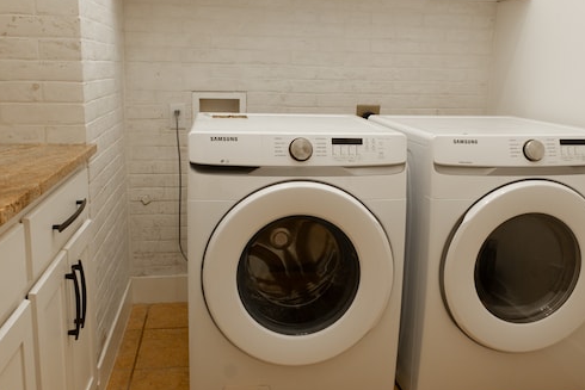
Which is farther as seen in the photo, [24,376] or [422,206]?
[422,206]

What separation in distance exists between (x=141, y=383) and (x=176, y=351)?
25 cm

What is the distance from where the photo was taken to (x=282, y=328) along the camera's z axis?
66.7 inches

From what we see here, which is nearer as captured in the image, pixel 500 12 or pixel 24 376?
pixel 24 376

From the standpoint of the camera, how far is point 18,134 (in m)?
1.67

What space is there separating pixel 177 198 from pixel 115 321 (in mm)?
621

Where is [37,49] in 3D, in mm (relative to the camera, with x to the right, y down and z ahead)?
(-748, -427, 1622)

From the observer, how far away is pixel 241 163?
1.55 metres

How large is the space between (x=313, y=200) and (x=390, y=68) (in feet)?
4.06

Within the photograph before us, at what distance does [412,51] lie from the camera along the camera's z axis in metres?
2.57

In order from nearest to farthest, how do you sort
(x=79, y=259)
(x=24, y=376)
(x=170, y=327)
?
(x=24, y=376)
(x=79, y=259)
(x=170, y=327)

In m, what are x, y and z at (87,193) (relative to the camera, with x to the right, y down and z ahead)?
(-0.62, 0.00, 1.69)

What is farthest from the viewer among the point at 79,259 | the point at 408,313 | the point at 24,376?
the point at 408,313

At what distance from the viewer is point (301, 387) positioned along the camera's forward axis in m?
1.76

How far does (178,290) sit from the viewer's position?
104 inches

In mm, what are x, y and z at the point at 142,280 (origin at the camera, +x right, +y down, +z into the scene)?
(-701, 402, 2618)

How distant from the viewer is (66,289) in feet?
4.75

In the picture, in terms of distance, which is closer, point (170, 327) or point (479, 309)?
point (479, 309)

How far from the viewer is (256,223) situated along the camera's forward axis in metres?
1.56

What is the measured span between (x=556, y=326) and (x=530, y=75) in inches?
41.6

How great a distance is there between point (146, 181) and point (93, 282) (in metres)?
0.83

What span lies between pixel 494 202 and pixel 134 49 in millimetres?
1592

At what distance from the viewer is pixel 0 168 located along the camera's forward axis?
4.32 feet
